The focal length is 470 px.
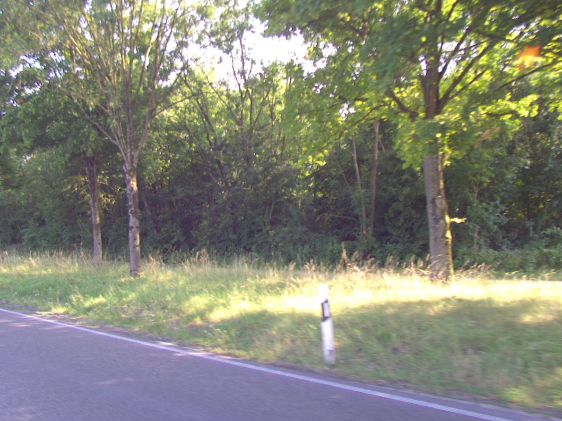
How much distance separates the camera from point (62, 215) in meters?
34.2

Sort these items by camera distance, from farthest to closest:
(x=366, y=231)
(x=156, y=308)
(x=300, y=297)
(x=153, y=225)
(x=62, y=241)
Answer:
(x=62, y=241)
(x=153, y=225)
(x=366, y=231)
(x=300, y=297)
(x=156, y=308)

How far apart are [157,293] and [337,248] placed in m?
12.4

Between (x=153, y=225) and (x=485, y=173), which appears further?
(x=153, y=225)

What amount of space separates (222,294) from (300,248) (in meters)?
12.8

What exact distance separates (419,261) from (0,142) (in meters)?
18.6

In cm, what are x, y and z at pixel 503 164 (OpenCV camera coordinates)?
(1064, -214, 2429)

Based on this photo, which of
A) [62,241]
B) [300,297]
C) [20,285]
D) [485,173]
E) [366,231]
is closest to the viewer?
[300,297]

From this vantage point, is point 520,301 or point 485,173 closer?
point 520,301

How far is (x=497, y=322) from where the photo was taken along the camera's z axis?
313 inches

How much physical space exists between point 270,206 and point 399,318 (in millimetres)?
17905

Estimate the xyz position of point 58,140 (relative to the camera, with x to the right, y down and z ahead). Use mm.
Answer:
(-9898, -3045, 20245)

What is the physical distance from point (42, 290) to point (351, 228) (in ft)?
58.7

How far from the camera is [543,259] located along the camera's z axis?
2007 cm

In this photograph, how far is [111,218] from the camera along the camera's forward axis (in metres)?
31.2

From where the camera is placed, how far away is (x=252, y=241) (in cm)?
2509

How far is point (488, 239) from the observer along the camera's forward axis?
22.0 meters

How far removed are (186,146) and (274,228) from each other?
10.1 meters

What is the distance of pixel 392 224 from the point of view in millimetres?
23936

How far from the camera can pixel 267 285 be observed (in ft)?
45.3

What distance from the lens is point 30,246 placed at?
35.7 m

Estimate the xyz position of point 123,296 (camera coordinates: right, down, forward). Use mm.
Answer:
(-4061, 2135, 11673)
